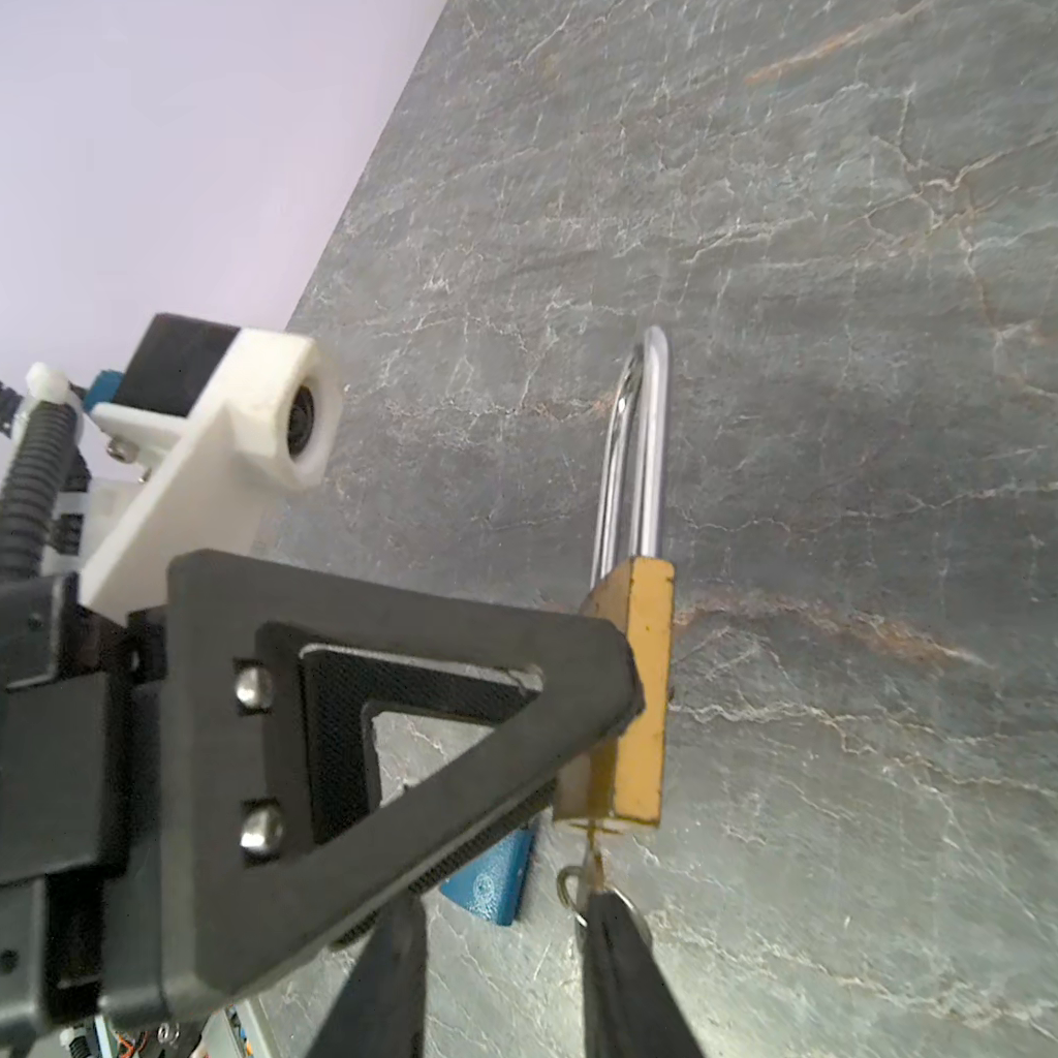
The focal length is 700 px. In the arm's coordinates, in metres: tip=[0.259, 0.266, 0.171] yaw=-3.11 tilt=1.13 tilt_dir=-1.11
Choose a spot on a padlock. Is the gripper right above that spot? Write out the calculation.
Padlock: pixel (611, 785)
Going straight down, the gripper lands at: (494, 934)
Offset right in the picture ≈ 0.004 m
Offset up in the picture ≈ 0.021 m
Picture right, in the arm's axes = (cos(yaw), sin(yaw)) = (cos(-3.11), sin(-3.11)) = (-1.000, -0.032)
Picture up, in the arm's axes = (-sin(yaw), cos(yaw)) = (0.032, -1.000)
Move = offset right × picture right + offset up × picture up = 0.004 × (-1.000, -0.032) + 0.021 × (0.032, -1.000) = (-0.003, -0.021) m
Target = tip + move = (0.259, 0.266) + (-0.003, -0.021) = (0.256, 0.245) m
Distance to move = √((-0.003)² + (-0.021)²) = 0.021 m
Lined up (within 0.02 m)? 0.021 ≥ 0.02, so no
